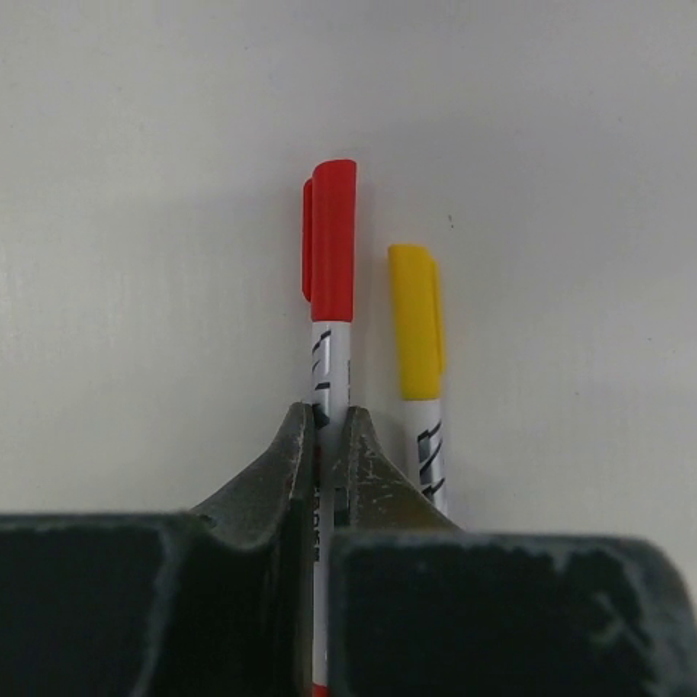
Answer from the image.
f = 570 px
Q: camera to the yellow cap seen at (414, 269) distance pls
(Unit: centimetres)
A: 15
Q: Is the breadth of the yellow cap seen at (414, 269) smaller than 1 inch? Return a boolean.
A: true
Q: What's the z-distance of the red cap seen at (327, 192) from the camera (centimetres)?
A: 14
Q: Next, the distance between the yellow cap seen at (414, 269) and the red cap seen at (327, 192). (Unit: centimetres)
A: 3
